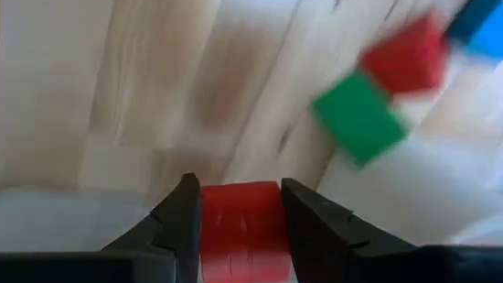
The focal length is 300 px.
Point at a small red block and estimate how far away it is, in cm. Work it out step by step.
Location: (245, 259)
Edges: (202, 237), (285, 230)
Apparent span = √((285 − 202)² + (237 − 230)²) = 83 px
True span ≈ 2.5 cm
Distance = focal length × true span / apparent span = 300 × 2.5 / 83 = 9.0 cm
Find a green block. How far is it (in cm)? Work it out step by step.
Location: (359, 120)
Edges: (337, 85), (384, 150)
Apparent span = √((384 − 337)² + (150 − 85)²) = 80 px
True span ≈ 3.9 cm
Distance = focal length × true span / apparent span = 300 × 3.9 / 80 = 14.6 cm
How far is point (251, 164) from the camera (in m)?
0.172
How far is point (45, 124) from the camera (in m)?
0.149
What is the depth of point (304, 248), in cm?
8.2
